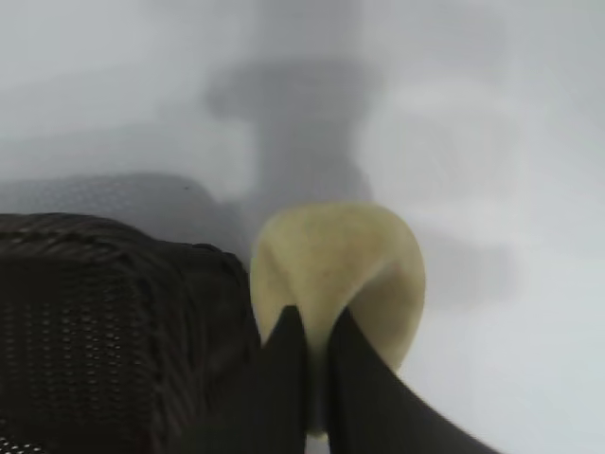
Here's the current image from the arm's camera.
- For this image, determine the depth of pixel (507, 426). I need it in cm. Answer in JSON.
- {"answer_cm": 22.5}
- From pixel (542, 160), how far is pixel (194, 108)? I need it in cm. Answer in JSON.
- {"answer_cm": 19.2}
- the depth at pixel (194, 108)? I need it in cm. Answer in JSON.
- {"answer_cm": 29.1}
